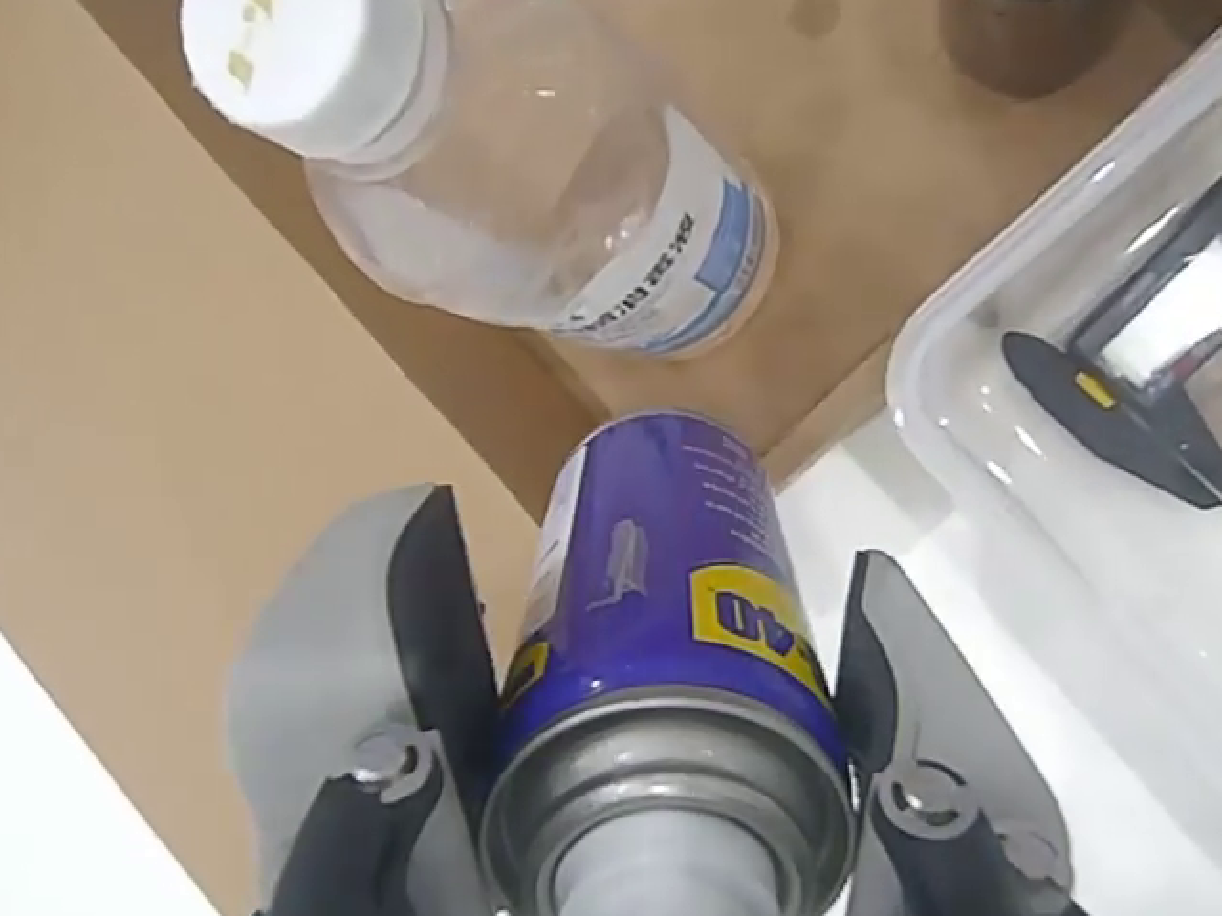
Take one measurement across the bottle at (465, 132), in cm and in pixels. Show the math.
Real span ≈ 5.6 cm
Edges: (340, 246), (595, 15)
Span in pixels = √((595 - 340)² + (246 - 15)²) = 344 px
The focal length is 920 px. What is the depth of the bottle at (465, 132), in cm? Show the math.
Depth = focal length × real span / span in pixels = 920 × 5.6 / 344 = 15.0 cm
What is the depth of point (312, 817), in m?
0.092
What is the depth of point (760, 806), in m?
0.102
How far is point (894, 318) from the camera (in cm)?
27.0
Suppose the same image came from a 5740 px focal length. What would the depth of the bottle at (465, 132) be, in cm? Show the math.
Depth = focal length × real span / span in pixels = 5740 × 5.6 / 344 = 93.4 cm
